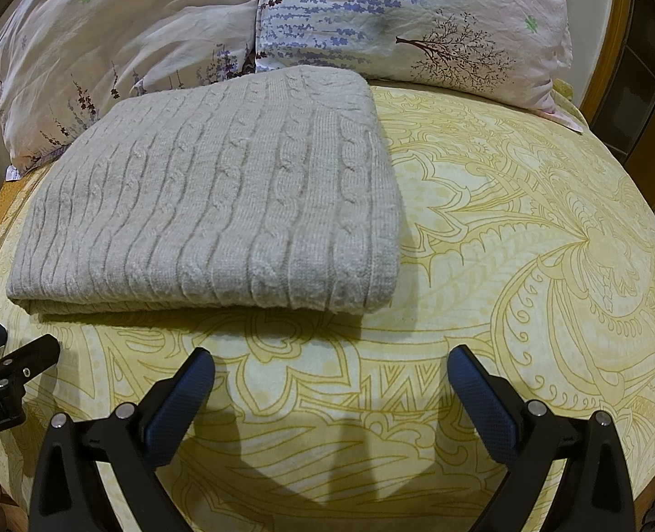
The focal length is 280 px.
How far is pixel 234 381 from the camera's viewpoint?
0.339 ft

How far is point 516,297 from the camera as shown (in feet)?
0.404

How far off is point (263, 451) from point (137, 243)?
3.78 inches

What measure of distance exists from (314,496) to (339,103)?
0.192 metres

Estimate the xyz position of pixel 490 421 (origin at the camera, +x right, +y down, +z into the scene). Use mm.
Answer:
(49, 47, 64)

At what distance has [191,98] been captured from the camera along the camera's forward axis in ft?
0.514

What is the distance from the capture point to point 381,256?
0.293 feet

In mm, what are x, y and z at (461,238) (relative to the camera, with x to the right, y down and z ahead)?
(75, -16, 144)

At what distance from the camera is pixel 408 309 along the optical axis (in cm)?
12.1

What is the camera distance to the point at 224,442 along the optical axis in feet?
0.293

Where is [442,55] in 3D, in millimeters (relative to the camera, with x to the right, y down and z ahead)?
(122, -229, 220)

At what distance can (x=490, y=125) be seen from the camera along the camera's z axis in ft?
0.742

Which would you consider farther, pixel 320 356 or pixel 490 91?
pixel 490 91

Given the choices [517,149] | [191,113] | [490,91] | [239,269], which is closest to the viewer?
[239,269]

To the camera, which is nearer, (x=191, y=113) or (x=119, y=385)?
(x=119, y=385)

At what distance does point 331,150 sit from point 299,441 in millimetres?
122

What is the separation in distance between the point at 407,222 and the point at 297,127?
7.8cm

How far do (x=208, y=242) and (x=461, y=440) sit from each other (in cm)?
12.6

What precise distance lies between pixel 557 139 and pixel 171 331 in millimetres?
423

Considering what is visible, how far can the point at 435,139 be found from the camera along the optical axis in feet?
0.660

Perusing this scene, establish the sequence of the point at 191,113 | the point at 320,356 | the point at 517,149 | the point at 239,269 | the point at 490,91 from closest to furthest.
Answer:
the point at 239,269, the point at 320,356, the point at 191,113, the point at 517,149, the point at 490,91

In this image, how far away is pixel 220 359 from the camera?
108mm

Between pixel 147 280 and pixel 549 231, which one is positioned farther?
pixel 549 231
